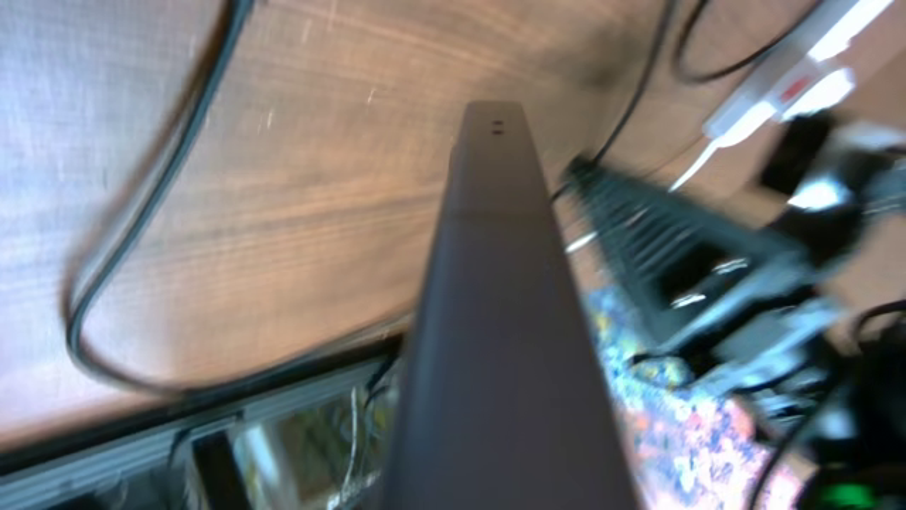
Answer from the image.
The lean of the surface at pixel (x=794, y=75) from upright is 12°.
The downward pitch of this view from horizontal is 24°.
